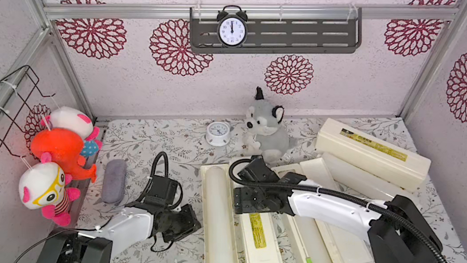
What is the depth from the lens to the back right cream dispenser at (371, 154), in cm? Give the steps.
Opposite edges: (365, 169), (377, 138)
Real size ≈ 10.5 cm
Apparent size = √((377 − 365)² + (169 − 138)²) = 33 px
Focal length ≈ 330 px
Depth = focal length × real size ÷ apparent size = 330 × 10.5 ÷ 33 = 105.0 cm
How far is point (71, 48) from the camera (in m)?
1.05
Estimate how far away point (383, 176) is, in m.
1.03
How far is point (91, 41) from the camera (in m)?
1.04
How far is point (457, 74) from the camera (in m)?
1.00
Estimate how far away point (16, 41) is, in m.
0.86
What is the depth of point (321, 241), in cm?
85.6
